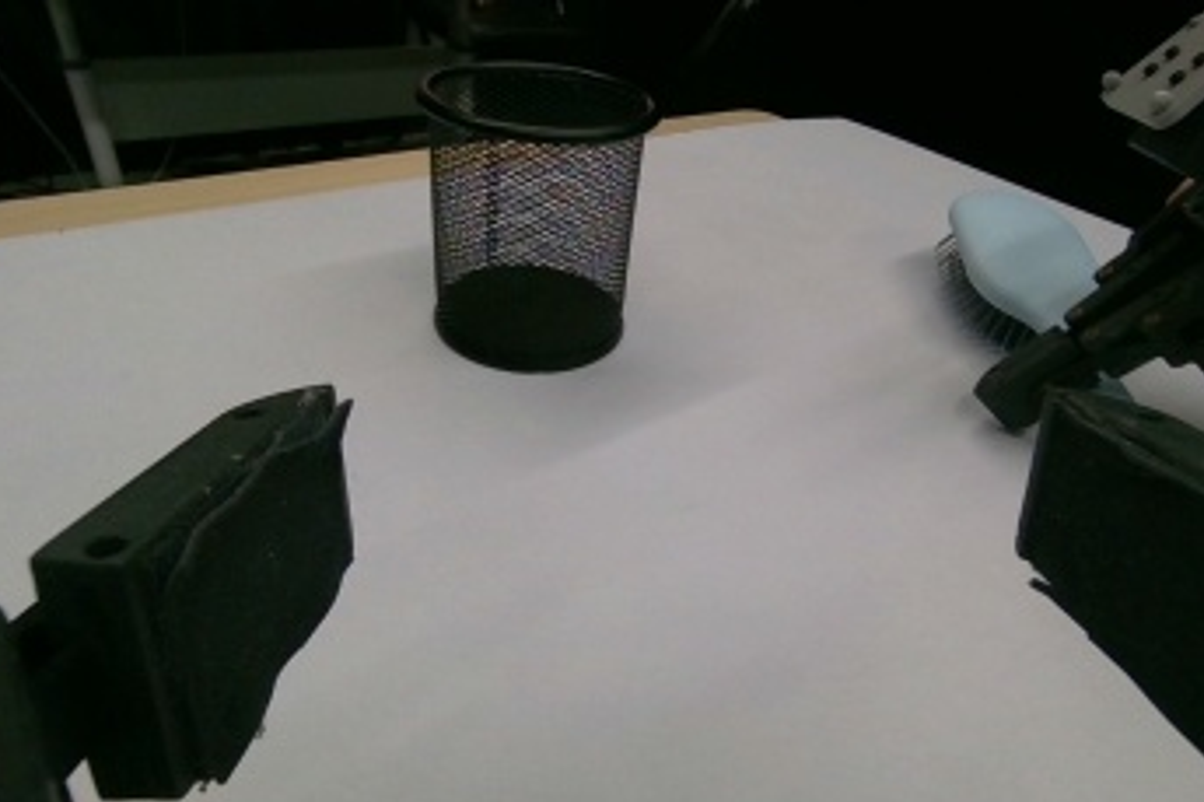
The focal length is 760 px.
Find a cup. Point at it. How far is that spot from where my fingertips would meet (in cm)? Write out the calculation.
Where the fingertips would meet: at (703, 433), depth ≈ 11.2 cm
Cup: at (561, 236), depth ≈ 27.9 cm
Forward = object depth - fingertip depth = 27.9 - 11.2 = 16.7 cm
Right of the fingertips ≈ -3.7 cm
Down from the fingertips ≈ -6.9 cm
Straight-line distance = √(forward² + right² + down²) = √(16.7² + (-3.7)² + (-6.9)²) = 18.4 cm
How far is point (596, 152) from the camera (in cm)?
26.3
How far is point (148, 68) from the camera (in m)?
1.346
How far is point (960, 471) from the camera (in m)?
0.295
